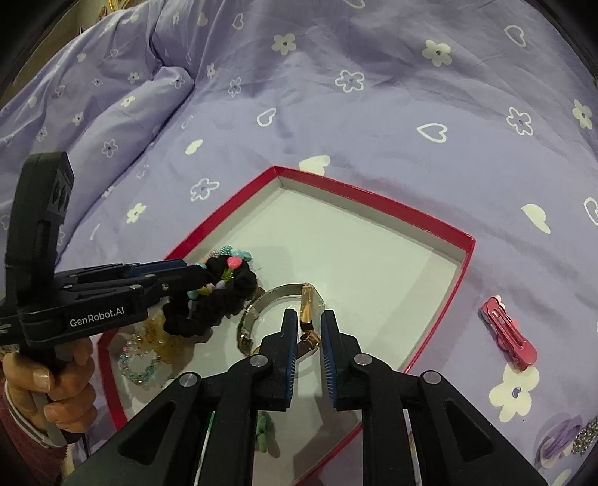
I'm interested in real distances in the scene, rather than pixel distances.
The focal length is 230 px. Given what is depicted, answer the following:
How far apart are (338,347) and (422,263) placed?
100 mm

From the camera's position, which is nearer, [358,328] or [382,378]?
[382,378]

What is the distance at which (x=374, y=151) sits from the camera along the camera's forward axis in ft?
0.714

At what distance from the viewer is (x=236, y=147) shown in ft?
0.972

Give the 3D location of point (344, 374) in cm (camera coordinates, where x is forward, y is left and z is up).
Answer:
(7.5, -1.5, -4.3)

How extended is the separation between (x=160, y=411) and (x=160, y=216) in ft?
0.923

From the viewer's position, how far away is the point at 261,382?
0.235ft

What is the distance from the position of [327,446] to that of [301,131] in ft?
1.047

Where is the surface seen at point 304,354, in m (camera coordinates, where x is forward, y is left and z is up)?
(0.128, 0.000, -0.058)

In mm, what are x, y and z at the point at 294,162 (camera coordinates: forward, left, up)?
(255, 11, 110)

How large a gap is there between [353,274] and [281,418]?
0.362 ft

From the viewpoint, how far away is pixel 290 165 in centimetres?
25.5

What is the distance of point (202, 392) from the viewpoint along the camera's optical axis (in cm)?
6.4

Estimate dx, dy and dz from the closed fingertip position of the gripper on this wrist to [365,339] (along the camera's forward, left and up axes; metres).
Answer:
(0.005, -0.037, -0.015)

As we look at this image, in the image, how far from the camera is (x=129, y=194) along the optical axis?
336 mm

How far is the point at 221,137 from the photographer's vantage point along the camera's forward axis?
32.4 centimetres

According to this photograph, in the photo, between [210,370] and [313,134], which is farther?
[313,134]

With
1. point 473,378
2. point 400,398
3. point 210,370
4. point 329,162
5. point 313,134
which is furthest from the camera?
point 313,134

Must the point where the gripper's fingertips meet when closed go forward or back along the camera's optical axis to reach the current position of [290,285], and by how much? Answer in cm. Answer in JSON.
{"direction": "forward", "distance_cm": 3.2}

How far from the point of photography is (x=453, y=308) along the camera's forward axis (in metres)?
0.127

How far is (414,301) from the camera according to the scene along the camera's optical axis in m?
0.138

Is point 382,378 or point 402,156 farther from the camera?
point 402,156

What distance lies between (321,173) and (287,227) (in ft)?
0.251

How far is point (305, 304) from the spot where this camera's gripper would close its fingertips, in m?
0.009

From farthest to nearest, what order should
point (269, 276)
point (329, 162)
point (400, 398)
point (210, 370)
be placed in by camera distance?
1. point (329, 162)
2. point (269, 276)
3. point (210, 370)
4. point (400, 398)

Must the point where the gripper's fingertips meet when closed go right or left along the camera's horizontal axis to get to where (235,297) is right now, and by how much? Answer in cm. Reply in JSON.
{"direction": "left", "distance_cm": 5.2}

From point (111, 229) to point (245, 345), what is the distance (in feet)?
1.121
